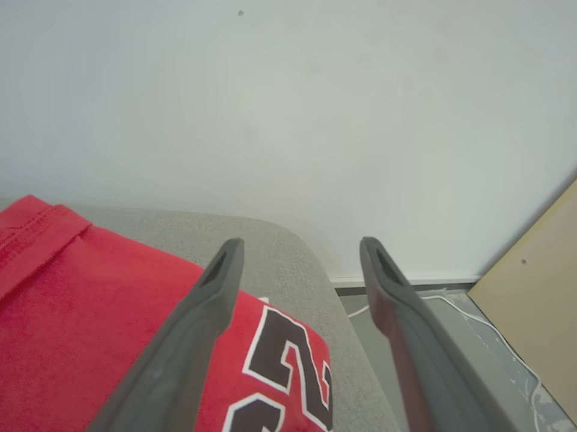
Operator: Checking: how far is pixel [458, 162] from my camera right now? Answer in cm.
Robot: 47.8 cm
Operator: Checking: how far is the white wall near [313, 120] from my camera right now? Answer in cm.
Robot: 39.9 cm
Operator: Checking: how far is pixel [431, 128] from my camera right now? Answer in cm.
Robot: 42.9 cm
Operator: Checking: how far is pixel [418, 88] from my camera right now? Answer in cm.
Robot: 39.5 cm
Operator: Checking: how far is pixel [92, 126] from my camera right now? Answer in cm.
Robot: 36.1 cm
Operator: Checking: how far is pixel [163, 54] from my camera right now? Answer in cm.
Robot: 33.5 cm
